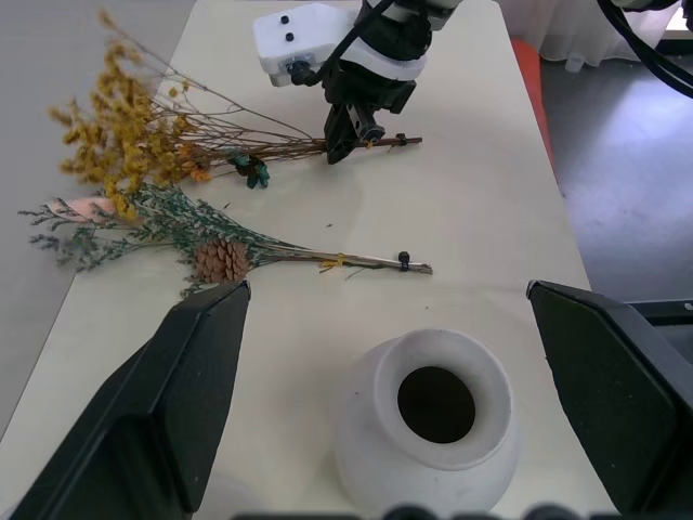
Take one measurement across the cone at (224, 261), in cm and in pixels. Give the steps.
Actual size ≈ 3.7 cm
Edge pixels: (196, 261), (247, 261)
Apparent size = 247 - 196 = 51 px
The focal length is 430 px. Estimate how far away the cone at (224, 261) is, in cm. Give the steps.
Depth = focal length · actual size / apparent size = 430 · 3.7 / 51 = 31.2 cm
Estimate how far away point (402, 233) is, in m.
0.342
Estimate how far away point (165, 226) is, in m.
0.320
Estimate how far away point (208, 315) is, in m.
0.077
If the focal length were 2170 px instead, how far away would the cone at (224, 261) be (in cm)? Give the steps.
Depth = focal length · actual size / apparent size = 2170 · 3.7 / 51 = 157.4 cm
